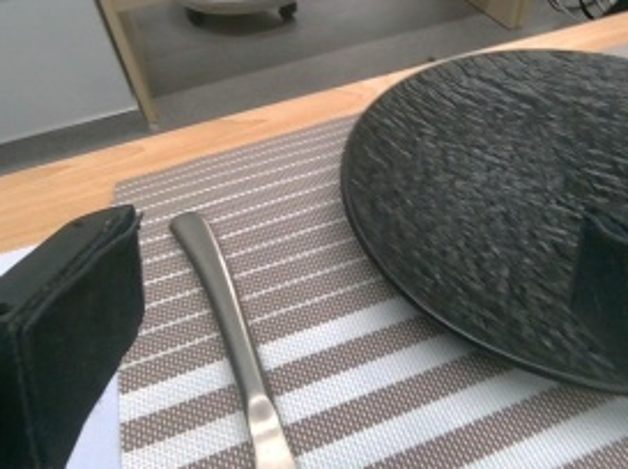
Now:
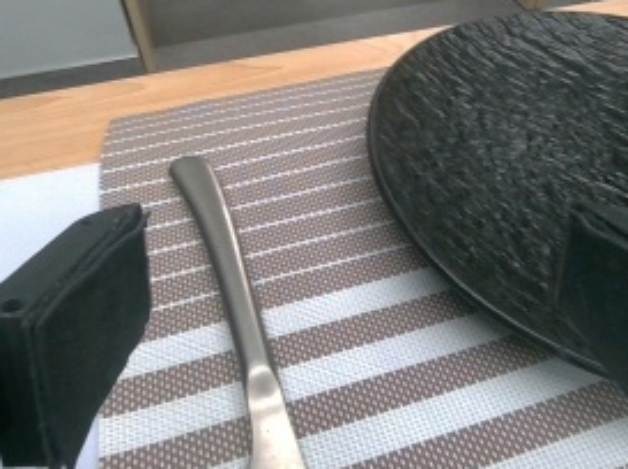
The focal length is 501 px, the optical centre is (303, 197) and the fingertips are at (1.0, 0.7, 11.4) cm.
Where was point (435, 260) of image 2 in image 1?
[404, 290]
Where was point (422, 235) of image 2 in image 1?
[391, 268]
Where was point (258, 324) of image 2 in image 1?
[255, 358]
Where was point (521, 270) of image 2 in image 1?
[481, 291]
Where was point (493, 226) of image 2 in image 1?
[457, 253]
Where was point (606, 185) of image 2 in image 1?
[558, 206]
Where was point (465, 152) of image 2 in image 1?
[431, 188]
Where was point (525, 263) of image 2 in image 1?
[486, 284]
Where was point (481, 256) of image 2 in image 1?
[446, 281]
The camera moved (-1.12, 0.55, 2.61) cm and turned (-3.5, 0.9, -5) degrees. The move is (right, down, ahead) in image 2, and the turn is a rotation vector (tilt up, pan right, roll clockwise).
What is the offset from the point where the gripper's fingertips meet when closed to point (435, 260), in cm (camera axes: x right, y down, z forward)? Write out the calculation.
Match in image 1: (404, 290)
Lens distortion: small
Without the rotation = (404, 290) rotated by (3.5, -0.9, 5) degrees = (388, 266)
Shift in x = 388 - 435 = -47 px
Pixels from centre = 388 - 303 = 85 px
Depth = (focal length · move right - pixels from centre · move ahead) / shift = (501 · (-1.12) - 85 · 2.61) / (-47) = (-561.12 - 221.85) / (-47) = -782.97 / (-47) = 16.7 cm
Right of the camera = (x - centre x) · depth / focal length = (435 - 303) · 16.7 / 501 = 4.4 cm
Down from the camera = (y - centre y) · depth / focal length = (260 - 197) · 16.7 / 501 = 2.1 cm
Offset = (right, down, depth) - fingertips = (4.4, 2.1, 16.7) - (1.0, 0.7, 11.4) = (3.4, 1.4, 5.3) cm
Between the fingers? no
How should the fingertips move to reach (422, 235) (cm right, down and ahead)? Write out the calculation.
Match in image 1: (391, 268)
Lens distortion: small
Without the rotation = (391, 268) rotated by (3.5, -0.9, 5) degrees = (377, 244)
Shift in x = 377 - 422 = -45 px
Pixels from centre = 377 - 303 = 74 px
Depth = (focal length · move right - pixels from centre · move ahead) / shift = (501 · (-1.12) - 74 · 2.61) / (-45) = (-561.12 - 193.14) / (-45) = -754.26 / (-45) = 16.8 cm
Right of the camera = (x - centre x) · depth / focal length = (422 - 303) · 16.8 / 501 = 4.0 cm
Down from the camera = (y - centre y) · depth / focal length = (235 - 197) · 16.8 / 501 = 1.3 cm
Offset = (right, down, depth) - fingertips = (4.0, 1.3, 16.8) - (1.0, 0.7, 11.4) = (3.0, 0.6, 5.4) cm
Between the fingers? no
